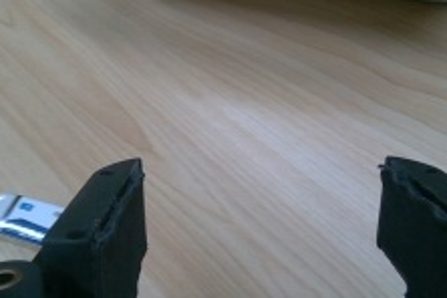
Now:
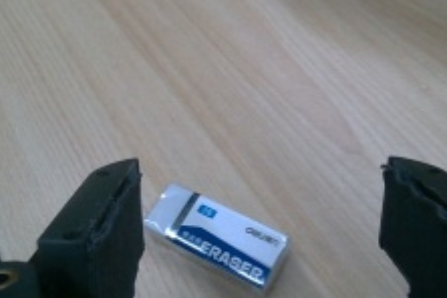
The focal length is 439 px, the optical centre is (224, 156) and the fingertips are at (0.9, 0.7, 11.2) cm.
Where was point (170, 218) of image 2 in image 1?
out of view
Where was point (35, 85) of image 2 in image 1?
out of view
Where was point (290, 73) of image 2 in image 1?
[101, 98]
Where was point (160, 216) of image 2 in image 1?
out of view
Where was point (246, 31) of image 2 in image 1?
[70, 72]
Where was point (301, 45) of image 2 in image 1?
[111, 77]
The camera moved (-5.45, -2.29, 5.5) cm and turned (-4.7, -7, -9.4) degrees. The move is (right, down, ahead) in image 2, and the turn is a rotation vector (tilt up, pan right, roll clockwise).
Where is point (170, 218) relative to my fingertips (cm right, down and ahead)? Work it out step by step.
In image 1: out of view, so can't triangulate
Depth by eye: about 13.4 cm
Right of the camera = (x - centre x) * depth / focal length = (170 - 224) * 13.4 / 439 = -1.6 cm
Down from the camera = (y - centre y) * depth / focal length = (218 - 156) * 13.4 / 439 = 1.9 cm
Offset = (right, down, depth) - fingertips = (-1.6, 1.9, 13.4) - (0.9, 0.7, 11.2) = (-2.5, 1.2, 2.2) cm
Between the fingers? no
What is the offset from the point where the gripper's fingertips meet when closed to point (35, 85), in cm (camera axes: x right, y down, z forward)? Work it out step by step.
In image 1: out of view, so can't triangulate
Depth by eye: about 18.7 cm
Right of the camera = (x - centre x) * depth / focal length = (35 - 224) * 18.7 / 439 = -8.1 cm
Down from the camera = (y - centre y) * depth / focal length = (85 - 156) * 18.7 / 439 = -3.0 cm
Offset = (right, down, depth) - fingertips = (-8.1, -3.0, 18.7) - (0.9, 0.7, 11.2) = (-9.0, -3.7, 7.5) cm
Between the fingers? no
